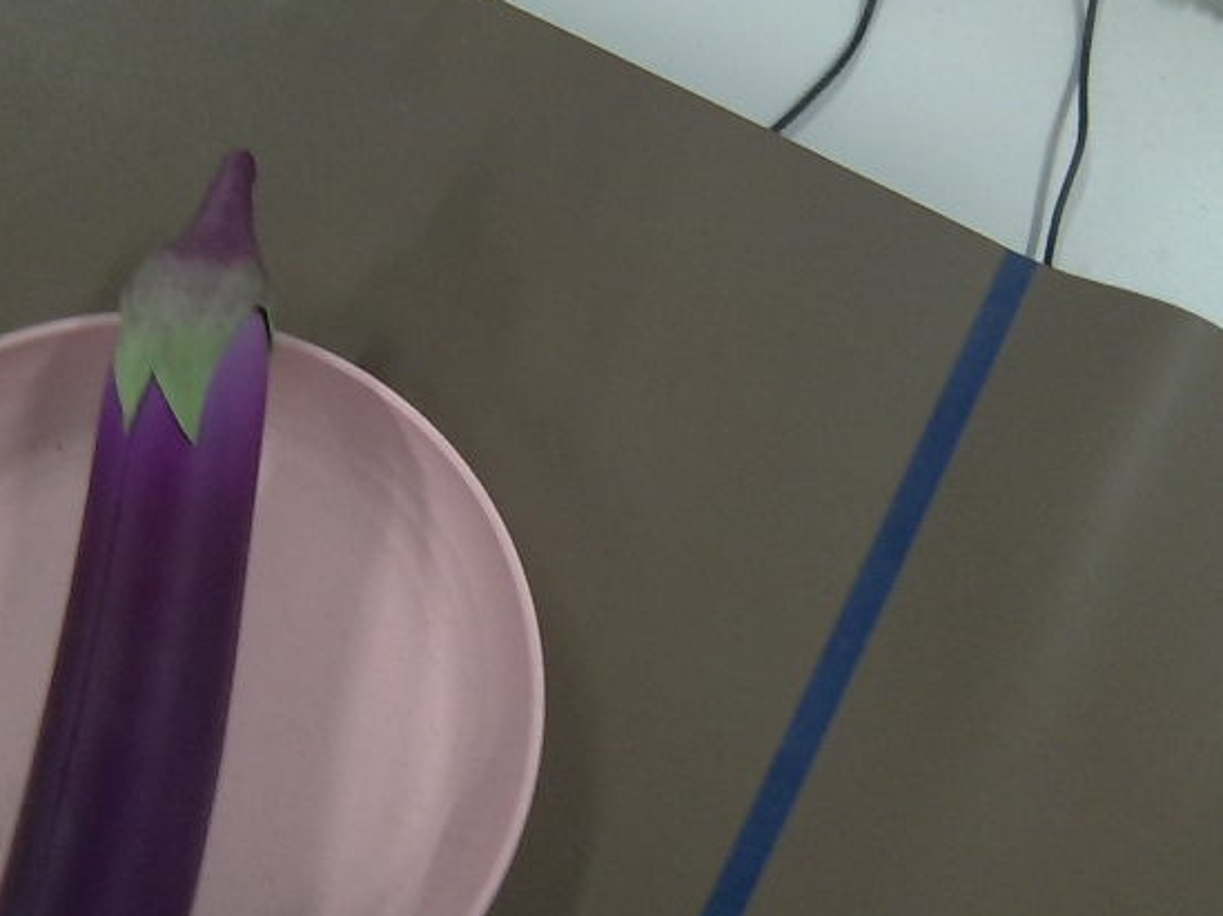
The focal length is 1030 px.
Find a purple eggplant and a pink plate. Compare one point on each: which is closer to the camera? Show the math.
Purple eggplant: pixel (148, 685), depth ≈ 22.3 cm
Pink plate: pixel (390, 685), depth ≈ 27.5 cm
Comparison: 22.3 < 27.5
Closer to the camera: purple eggplant
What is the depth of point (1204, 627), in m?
0.296
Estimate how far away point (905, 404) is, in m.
0.300
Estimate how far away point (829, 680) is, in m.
0.287
